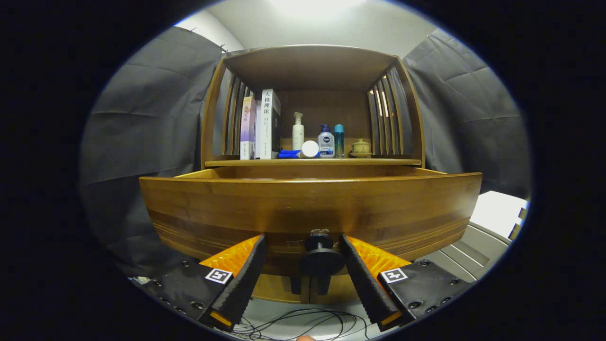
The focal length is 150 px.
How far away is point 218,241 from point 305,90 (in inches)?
28.46

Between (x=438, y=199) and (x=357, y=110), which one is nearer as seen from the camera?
(x=438, y=199)

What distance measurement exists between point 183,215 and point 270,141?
355 millimetres

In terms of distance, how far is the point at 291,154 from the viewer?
487 millimetres

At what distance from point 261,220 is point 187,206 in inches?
3.82

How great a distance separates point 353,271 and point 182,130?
3.365 ft

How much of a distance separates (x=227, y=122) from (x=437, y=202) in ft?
1.771

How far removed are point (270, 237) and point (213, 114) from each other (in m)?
0.376

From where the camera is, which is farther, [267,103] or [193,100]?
[193,100]

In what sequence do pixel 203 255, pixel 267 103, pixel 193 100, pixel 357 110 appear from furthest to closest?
pixel 193 100
pixel 357 110
pixel 267 103
pixel 203 255

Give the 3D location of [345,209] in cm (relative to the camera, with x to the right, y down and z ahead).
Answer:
(3.5, 3.3, 13.4)

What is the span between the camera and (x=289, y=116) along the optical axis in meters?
0.630

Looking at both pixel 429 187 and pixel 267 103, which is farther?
pixel 267 103

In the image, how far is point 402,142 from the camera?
0.392 meters

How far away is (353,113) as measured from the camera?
620mm

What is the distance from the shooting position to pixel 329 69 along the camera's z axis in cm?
42.2

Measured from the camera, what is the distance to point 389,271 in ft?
0.210

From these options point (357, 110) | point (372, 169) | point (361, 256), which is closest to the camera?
point (361, 256)

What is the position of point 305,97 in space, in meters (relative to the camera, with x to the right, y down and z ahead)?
(-0.007, -0.410, 0.618)

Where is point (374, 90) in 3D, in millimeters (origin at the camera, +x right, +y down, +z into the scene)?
(281, -413, 508)

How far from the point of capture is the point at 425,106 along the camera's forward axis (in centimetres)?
89.5

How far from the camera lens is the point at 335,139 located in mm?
550

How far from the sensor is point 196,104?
720 millimetres
